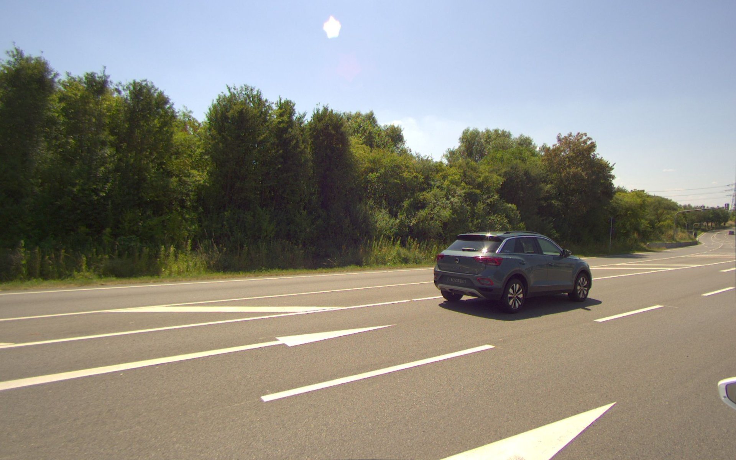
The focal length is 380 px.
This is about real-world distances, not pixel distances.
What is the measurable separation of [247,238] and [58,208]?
259 inches

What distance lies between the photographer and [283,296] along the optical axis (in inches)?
339

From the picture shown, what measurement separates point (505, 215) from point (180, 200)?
2305cm

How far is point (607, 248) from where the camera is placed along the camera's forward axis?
36650mm

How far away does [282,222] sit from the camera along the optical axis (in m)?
17.8

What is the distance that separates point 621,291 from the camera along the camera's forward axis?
1007 cm

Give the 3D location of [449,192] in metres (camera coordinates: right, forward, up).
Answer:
(5.29, 25.39, 2.63)

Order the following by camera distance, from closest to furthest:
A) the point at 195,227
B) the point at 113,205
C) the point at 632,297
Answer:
1. the point at 632,297
2. the point at 113,205
3. the point at 195,227

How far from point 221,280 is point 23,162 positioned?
28.4ft

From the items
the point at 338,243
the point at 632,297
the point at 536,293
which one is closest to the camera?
the point at 536,293

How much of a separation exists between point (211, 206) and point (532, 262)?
13.8 m

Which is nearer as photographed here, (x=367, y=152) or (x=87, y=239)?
(x=87, y=239)

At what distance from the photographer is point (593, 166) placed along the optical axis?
115 feet

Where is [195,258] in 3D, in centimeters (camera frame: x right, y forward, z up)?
(-654, 1409, -93)

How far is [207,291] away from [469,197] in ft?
76.0

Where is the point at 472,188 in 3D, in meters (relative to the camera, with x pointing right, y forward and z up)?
(7.28, 27.03, 3.03)

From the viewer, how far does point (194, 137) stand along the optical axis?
1796cm

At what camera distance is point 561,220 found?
33967mm

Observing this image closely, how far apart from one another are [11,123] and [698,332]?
1936 centimetres

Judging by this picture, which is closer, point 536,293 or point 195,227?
point 536,293

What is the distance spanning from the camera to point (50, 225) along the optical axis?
42.5ft

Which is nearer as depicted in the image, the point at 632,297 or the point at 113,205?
the point at 632,297

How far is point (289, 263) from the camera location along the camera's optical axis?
16.3 meters
